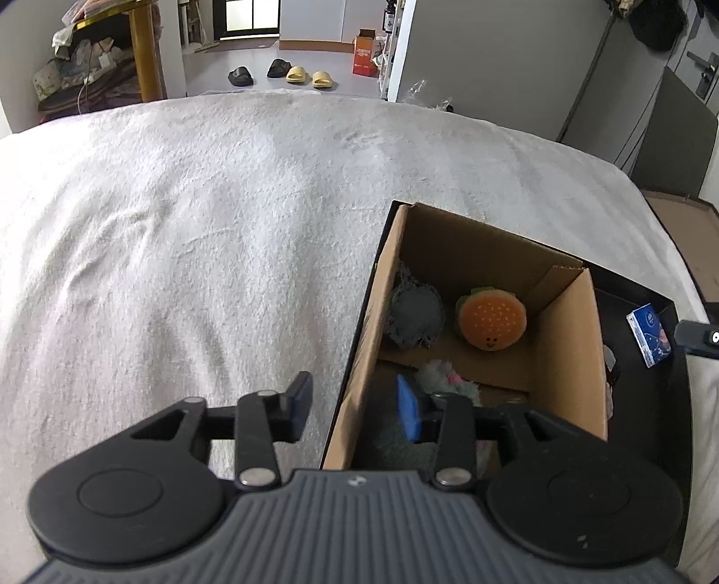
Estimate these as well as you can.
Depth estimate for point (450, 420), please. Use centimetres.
8.1cm
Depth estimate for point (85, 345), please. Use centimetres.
22.1cm
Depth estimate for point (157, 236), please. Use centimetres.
30.0cm
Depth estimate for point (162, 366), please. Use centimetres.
22.2cm
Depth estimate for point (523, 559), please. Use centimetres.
3.5cm
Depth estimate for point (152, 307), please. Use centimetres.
25.1cm
